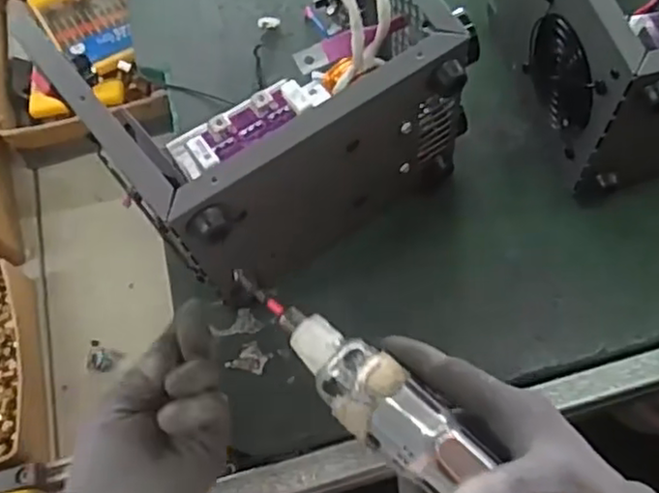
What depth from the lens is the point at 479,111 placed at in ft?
1.732

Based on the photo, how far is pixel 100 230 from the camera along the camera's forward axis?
627 millimetres

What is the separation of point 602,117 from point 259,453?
0.335m

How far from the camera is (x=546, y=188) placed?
50.5cm

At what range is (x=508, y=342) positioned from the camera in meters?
0.470

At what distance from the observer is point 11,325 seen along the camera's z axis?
1.816ft

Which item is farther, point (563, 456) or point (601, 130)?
point (601, 130)

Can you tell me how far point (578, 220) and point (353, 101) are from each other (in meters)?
0.218

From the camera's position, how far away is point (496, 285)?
1.605 ft

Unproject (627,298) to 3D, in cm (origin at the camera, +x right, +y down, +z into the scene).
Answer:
(21.9, 3.7, 47.5)

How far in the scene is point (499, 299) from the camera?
0.486 m

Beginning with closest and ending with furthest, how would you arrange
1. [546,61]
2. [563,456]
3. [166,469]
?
1. [563,456]
2. [166,469]
3. [546,61]

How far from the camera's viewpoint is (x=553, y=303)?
47.9 centimetres

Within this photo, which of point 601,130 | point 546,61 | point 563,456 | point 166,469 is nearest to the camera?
point 563,456

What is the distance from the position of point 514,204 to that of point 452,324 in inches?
4.12

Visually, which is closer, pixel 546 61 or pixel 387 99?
pixel 387 99

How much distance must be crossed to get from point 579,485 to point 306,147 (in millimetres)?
224

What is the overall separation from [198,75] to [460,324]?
0.307m

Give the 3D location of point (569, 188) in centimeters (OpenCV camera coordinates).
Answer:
(18.7, -4.6, 50.3)

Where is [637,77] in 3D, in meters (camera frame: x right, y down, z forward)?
(0.181, -0.099, 0.375)

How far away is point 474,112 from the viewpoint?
52.7 centimetres

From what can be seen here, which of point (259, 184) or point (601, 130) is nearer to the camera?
point (259, 184)

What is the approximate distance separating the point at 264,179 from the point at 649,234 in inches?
11.75
